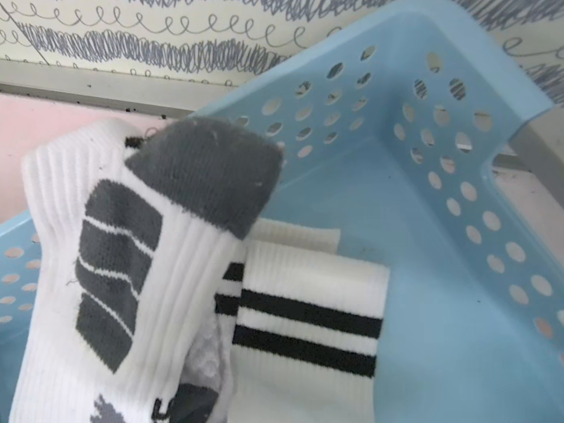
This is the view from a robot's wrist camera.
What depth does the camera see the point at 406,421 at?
Depth: 200 millimeters.

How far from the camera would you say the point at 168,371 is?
The camera is 125 millimeters from the point at 168,371.

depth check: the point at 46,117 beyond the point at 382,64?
Yes.

